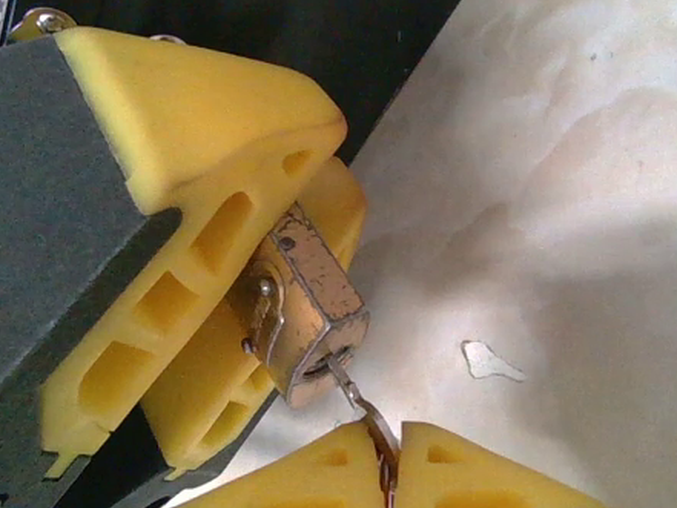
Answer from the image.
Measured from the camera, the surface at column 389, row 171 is 5.9 inches away.
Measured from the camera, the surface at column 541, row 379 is 4.1 inches away.
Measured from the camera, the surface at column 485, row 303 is 4.6 inches away.
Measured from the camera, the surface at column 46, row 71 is 3.0 inches away.
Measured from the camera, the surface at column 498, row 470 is 3.0 inches away.
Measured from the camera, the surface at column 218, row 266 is 3.4 inches away.
